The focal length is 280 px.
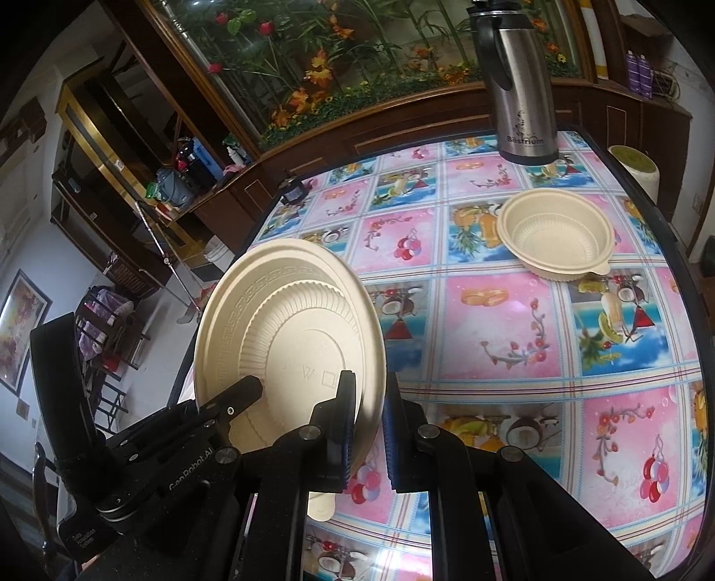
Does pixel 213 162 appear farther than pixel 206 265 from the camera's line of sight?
No

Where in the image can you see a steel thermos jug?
(518, 85)

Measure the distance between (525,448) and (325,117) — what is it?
144.9 cm

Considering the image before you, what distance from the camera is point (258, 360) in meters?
0.183

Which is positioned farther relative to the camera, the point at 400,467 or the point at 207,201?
the point at 207,201

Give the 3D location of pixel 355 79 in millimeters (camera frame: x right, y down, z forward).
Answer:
(-43, -1084, 972)

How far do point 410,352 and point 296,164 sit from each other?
4.653ft

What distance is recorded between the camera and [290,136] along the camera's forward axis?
1.225 meters

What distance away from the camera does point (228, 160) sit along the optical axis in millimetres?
1366

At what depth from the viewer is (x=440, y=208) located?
1.315ft

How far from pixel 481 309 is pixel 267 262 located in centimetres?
22.5

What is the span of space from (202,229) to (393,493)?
2.377 m

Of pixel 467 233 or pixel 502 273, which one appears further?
pixel 467 233

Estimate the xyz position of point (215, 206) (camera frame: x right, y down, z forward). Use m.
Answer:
(-0.943, -0.639, 1.471)

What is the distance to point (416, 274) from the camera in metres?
0.345

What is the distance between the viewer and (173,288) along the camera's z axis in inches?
107.04

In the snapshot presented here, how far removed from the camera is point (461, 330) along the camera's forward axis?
0.910 ft

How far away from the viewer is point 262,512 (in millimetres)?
45
